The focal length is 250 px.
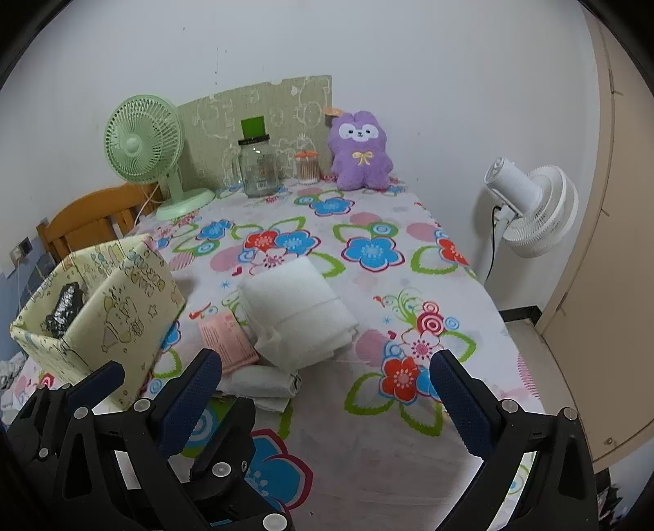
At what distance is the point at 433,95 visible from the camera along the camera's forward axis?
0.49 metres

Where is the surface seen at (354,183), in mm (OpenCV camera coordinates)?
(64, -209, 515)

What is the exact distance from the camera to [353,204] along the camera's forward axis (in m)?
0.46

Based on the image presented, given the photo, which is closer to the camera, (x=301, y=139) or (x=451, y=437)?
(x=451, y=437)

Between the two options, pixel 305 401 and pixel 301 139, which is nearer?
pixel 305 401

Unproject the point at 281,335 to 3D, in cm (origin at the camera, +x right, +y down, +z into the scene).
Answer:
(-3.0, 3.9, 16.9)

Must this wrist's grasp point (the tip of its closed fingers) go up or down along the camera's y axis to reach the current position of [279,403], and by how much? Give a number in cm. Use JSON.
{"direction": "down", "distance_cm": 5.4}

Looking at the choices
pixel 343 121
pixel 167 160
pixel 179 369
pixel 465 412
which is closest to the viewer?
pixel 465 412

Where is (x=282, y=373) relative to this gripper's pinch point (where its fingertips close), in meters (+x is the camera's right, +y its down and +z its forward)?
(-0.032, 0.032, 0.046)

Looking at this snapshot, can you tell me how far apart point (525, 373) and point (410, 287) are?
0.15m

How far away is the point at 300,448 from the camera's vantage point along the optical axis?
0.14 metres

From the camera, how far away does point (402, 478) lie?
0.12m

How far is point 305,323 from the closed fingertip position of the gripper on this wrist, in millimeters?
50

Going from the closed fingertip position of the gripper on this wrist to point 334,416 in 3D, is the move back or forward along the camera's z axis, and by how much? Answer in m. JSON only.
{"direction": "forward", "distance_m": 0.034}

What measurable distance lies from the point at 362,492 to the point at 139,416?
137mm

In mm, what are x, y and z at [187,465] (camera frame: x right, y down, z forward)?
(-102, 138, 127)

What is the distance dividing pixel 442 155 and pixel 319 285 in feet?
2.08

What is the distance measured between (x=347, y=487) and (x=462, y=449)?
0.08 metres

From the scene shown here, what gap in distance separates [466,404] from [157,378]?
0.25 metres

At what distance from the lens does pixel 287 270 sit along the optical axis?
0.22 metres

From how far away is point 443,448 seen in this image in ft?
0.43

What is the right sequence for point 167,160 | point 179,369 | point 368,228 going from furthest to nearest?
1. point 167,160
2. point 368,228
3. point 179,369

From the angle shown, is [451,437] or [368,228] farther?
[368,228]

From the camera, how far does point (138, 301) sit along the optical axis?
0.19 meters

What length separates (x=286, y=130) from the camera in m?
0.57

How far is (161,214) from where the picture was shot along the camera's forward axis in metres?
0.53

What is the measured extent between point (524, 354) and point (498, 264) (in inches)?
20.08
